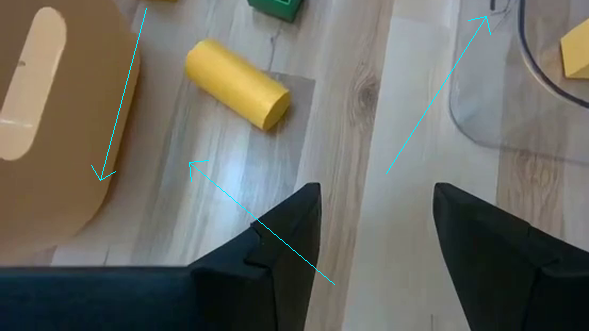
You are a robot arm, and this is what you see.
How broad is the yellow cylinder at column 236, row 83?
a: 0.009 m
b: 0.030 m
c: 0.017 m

b: 0.030 m

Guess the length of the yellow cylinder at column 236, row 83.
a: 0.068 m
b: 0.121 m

a: 0.068 m

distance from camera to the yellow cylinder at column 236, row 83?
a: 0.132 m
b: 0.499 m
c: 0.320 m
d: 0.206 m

d: 0.206 m

